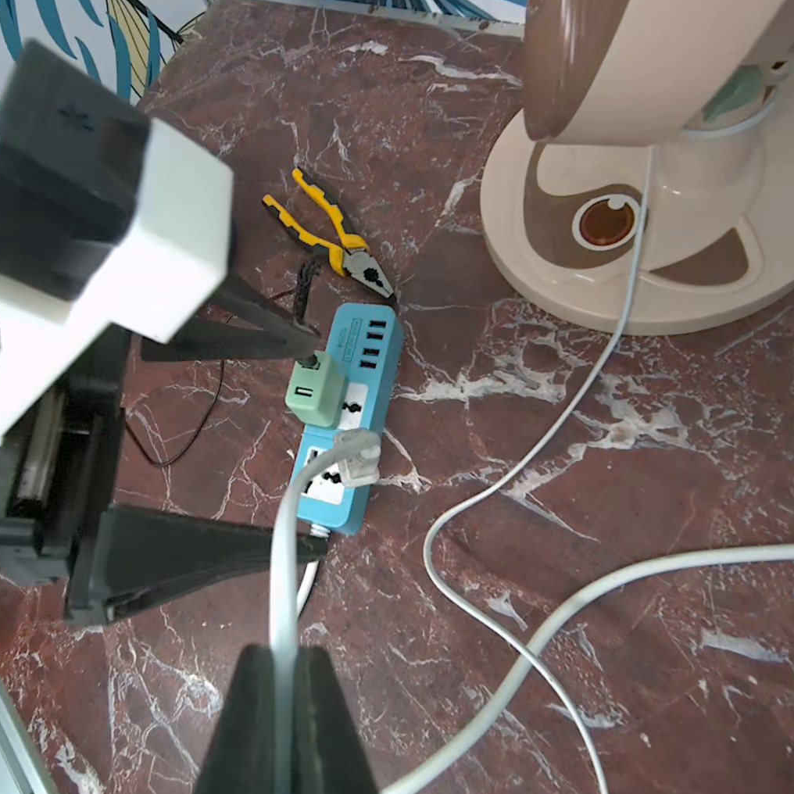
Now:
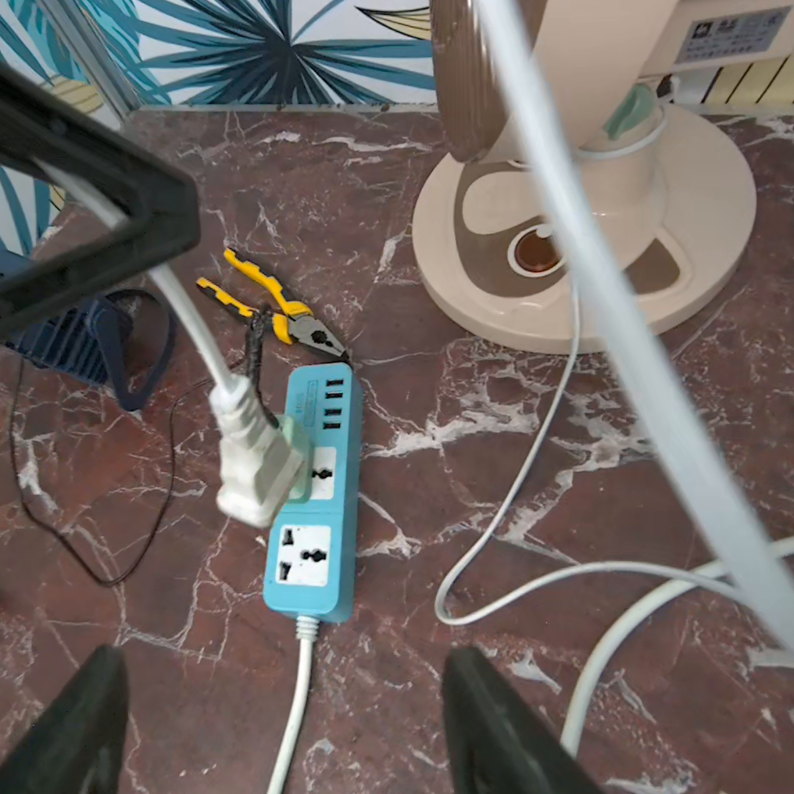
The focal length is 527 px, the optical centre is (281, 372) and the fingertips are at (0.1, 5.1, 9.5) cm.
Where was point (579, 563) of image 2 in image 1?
[571, 529]
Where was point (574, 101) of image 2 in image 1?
[653, 95]
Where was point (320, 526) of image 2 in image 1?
[342, 453]
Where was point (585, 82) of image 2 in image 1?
[669, 78]
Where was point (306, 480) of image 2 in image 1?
[337, 410]
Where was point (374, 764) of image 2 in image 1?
[358, 650]
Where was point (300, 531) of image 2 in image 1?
[324, 454]
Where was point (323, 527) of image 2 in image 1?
[345, 454]
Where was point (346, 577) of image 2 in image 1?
[359, 500]
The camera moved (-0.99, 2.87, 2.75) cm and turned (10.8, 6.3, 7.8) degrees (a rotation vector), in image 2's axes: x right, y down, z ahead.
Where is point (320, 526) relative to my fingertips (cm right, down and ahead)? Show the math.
Same point in image 1: (342, 453)
Lens distortion: small, but non-square pixels can throw off triangulation
Estimated depth ≈ 33.3 cm
Right of the camera ≈ 2.4 cm
Down from the camera ≈ 9.0 cm
Offset = (right, down, depth) - fingertips = (2.4, 9.0, 33.3) - (0.1, 5.1, 9.5) = (2.3, 3.9, 23.8) cm
Between the fingers? no
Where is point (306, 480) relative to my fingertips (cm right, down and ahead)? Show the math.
Same point in image 1: (337, 410)
Lens distortion: small, but non-square pixels can throw off triangulation
Estimated depth ≈ 33.7 cm
Right of the camera ≈ 1.6 cm
Down from the camera ≈ 6.4 cm
Offset = (right, down, depth) - fingertips = (1.6, 6.4, 33.7) - (0.1, 5.1, 9.5) = (1.5, 1.3, 24.2) cm
Between the fingers? no
